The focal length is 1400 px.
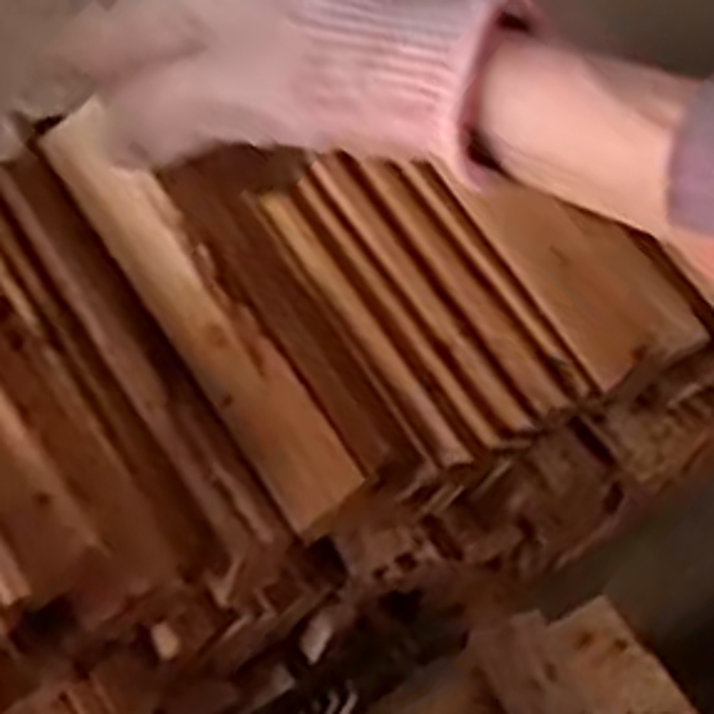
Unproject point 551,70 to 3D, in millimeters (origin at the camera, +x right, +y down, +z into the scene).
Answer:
(57, -83, 408)

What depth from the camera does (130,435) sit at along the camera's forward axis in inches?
47.75

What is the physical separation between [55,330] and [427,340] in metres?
0.33

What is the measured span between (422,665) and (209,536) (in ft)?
1.80

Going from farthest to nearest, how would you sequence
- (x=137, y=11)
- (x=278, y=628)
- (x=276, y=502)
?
(x=278, y=628) > (x=276, y=502) > (x=137, y=11)

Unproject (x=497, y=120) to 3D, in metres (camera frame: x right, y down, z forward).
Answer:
(0.042, -0.070, 0.419)

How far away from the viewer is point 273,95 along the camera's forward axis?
428 millimetres

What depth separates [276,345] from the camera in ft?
4.09

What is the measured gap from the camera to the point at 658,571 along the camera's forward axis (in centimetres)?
179.2

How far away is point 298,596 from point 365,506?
0.361 feet

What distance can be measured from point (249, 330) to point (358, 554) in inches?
10.47

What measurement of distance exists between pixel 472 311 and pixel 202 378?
0.26 m

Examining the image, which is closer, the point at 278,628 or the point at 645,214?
the point at 645,214

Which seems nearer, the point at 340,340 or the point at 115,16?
the point at 115,16

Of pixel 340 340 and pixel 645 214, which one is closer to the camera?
pixel 645 214

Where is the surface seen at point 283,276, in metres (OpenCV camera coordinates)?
(-0.065, -0.072, 1.286)

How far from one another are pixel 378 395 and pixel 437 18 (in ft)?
2.73

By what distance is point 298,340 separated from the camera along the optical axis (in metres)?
1.25

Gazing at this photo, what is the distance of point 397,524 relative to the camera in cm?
139.8

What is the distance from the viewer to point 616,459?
146.4cm

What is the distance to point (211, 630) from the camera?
4.218ft

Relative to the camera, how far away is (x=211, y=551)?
3.779 feet

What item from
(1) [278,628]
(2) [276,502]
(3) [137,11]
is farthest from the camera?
(1) [278,628]
